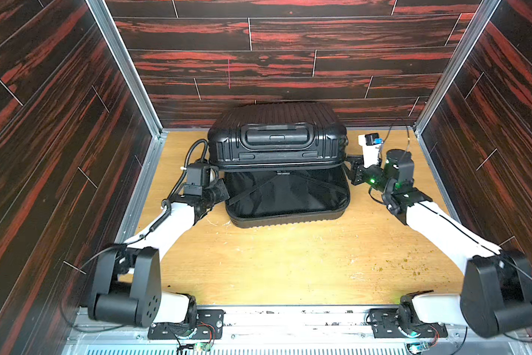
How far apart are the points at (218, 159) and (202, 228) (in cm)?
32.1
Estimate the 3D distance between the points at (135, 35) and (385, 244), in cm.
108.0
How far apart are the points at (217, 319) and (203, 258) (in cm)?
18.5
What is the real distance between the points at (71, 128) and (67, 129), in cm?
1.1
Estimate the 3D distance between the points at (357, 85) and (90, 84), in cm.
91.7
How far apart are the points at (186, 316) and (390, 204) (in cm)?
55.3
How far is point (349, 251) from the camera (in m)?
0.889
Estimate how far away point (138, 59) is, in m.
0.993
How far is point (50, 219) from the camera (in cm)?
67.9
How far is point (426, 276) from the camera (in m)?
0.838
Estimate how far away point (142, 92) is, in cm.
109.2
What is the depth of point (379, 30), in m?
0.907
